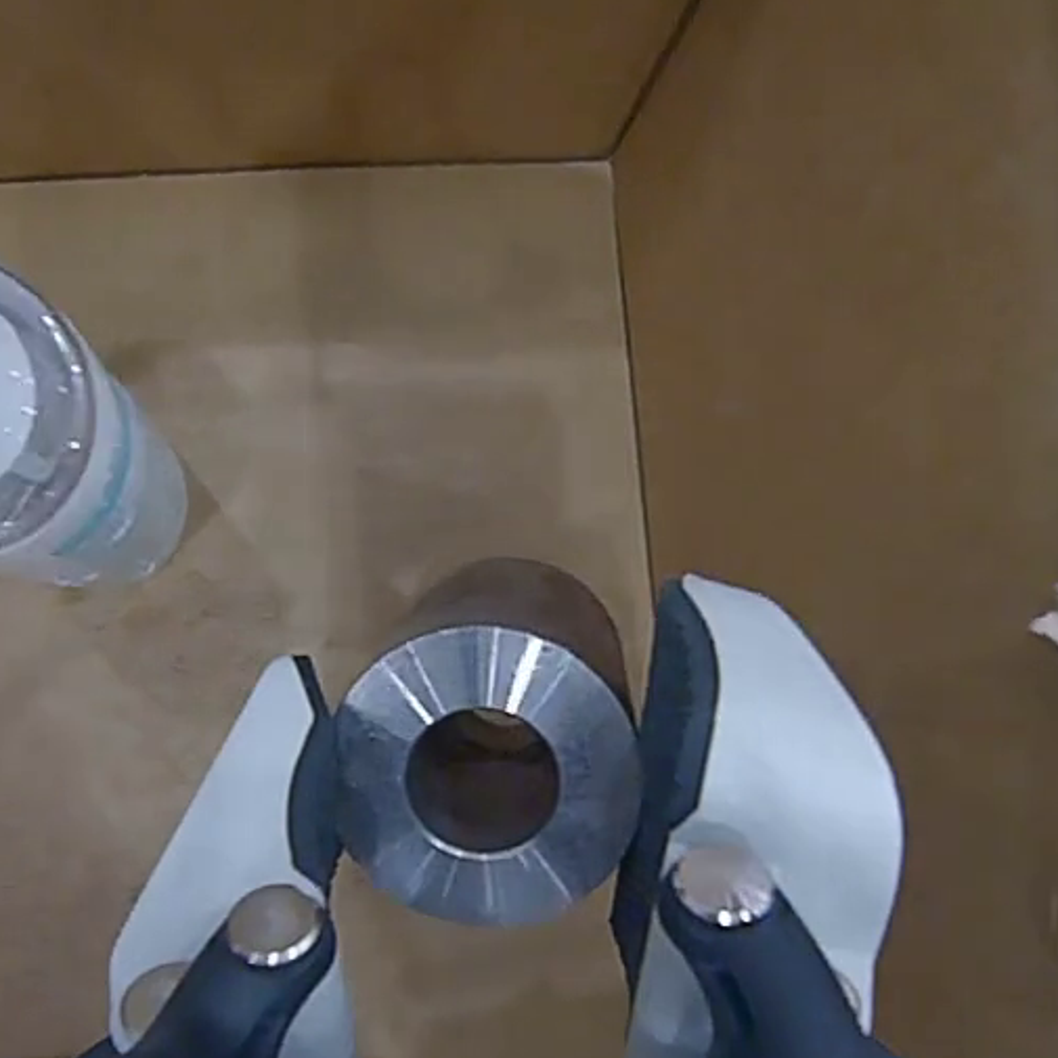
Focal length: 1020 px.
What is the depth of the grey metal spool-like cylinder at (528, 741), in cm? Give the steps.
Real span ≈ 3.2 cm
Edges: (338, 746), (633, 739)
Span in the image = √((633 − 338)² + (746 − 739)²) = 295 px
Distance = focal length × real span / span in the image = 1020 × 3.2 / 295 = 11.1 cm
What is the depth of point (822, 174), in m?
0.14
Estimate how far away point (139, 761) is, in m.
0.23
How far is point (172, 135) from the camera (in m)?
0.21
